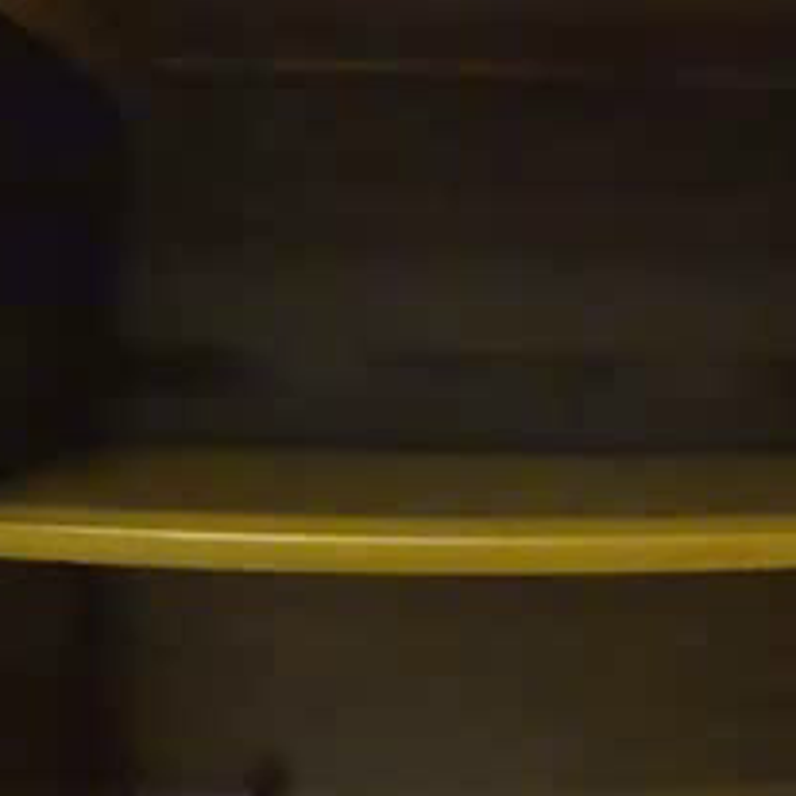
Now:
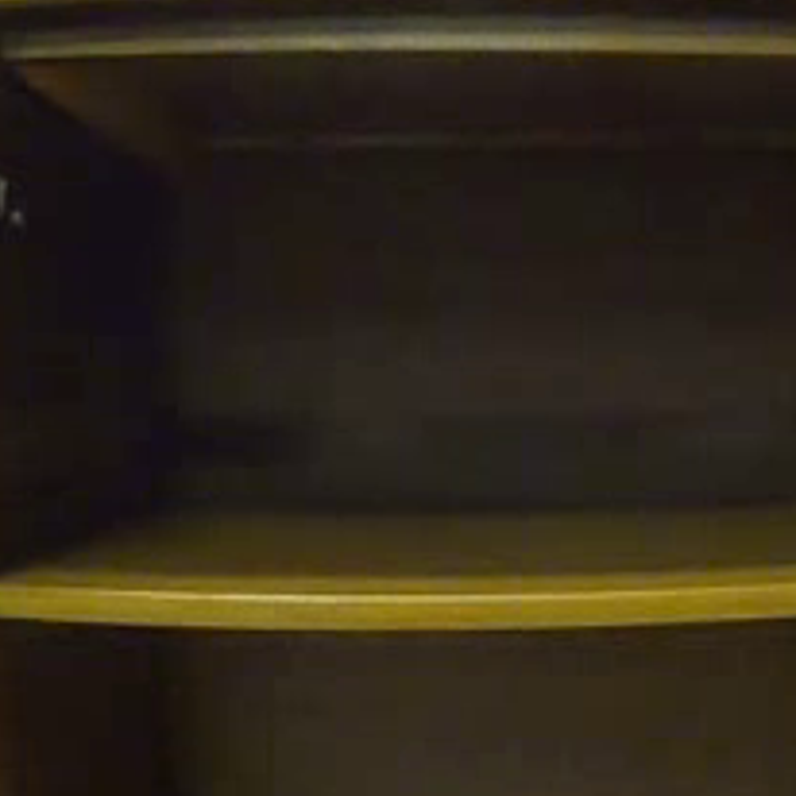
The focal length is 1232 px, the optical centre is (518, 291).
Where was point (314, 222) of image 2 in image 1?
[267, 152]
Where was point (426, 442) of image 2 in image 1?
[374, 381]
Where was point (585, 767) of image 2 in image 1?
[526, 717]
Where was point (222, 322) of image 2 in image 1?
[168, 253]
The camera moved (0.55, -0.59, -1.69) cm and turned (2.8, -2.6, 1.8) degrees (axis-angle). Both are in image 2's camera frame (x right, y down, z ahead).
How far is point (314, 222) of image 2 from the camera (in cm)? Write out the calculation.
In image 1: (267, 152)
Lens distortion: too large to triangulate
Estimated depth ~ 71.3 cm
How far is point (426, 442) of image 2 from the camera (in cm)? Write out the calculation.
In image 1: (374, 381)
Lens distortion: too large to triangulate
Estimated depth ~ 71.2 cm
